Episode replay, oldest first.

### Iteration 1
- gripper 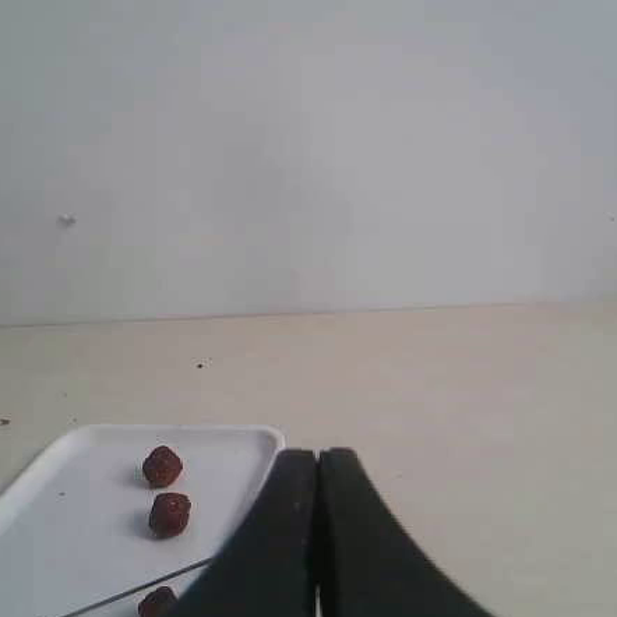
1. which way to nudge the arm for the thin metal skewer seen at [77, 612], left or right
left

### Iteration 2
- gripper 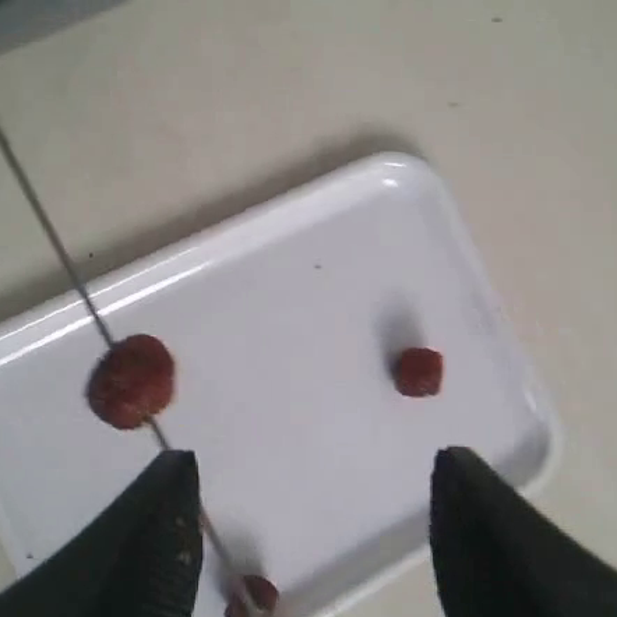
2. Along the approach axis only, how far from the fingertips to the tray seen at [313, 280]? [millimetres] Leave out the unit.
230
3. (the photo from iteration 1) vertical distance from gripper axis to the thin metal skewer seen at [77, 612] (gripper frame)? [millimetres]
213 down
